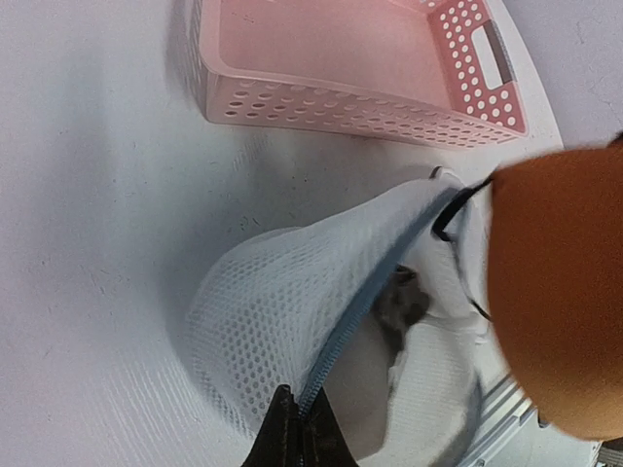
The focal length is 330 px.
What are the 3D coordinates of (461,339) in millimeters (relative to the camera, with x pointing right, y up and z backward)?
(156, -109, -291)

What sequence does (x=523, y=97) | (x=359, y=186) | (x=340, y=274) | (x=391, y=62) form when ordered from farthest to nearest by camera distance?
(x=523, y=97) → (x=391, y=62) → (x=359, y=186) → (x=340, y=274)

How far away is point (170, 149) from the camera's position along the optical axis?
0.216m

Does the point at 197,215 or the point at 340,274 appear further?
the point at 197,215

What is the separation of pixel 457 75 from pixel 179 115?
299 mm

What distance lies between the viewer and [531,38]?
48.0 cm

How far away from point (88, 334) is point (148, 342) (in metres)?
0.043

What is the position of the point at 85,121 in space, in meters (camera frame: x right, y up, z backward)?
(-0.155, 0.076, -0.193)

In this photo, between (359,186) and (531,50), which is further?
(531,50)

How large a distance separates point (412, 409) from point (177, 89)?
33.6 cm

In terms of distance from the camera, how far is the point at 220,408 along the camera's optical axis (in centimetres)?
20.7

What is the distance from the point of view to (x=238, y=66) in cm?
24.0

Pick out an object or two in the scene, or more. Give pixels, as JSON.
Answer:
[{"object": "bra", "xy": [560, 293]}]

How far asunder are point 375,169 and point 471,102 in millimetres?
151

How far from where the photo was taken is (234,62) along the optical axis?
239 millimetres

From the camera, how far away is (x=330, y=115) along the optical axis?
0.738 feet

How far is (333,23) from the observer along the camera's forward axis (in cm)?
28.3

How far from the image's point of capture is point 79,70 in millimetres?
192
